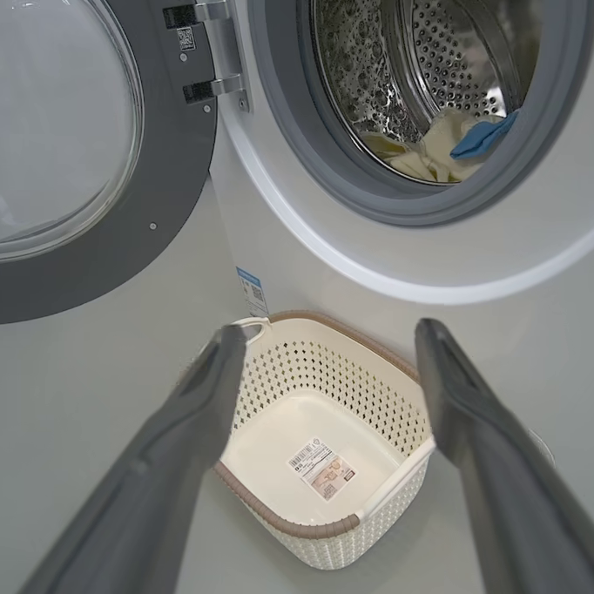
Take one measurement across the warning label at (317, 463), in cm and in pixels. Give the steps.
Actual span ≈ 7.7 cm
Opposite edges: (302, 448), (341, 487)
Span in the image = √((341 − 302)² + (487 − 448)²) = 55 px
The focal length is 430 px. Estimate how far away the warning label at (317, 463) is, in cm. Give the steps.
Distance from the camera = focal length × actual span / span in the image = 430 × 7.7 / 55 = 60.2 cm
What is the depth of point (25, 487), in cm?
61.3
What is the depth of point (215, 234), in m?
1.152
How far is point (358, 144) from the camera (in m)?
0.541
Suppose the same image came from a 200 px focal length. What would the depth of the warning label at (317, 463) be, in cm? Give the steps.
Distance from the camera = focal length × actual span / span in the image = 200 × 7.7 / 55 = 28.0 cm
